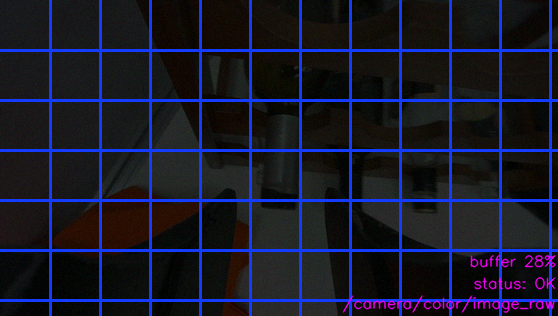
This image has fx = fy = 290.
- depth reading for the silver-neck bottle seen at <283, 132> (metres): 0.211
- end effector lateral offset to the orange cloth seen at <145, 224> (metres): left: 0.131
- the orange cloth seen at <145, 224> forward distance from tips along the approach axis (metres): 0.045
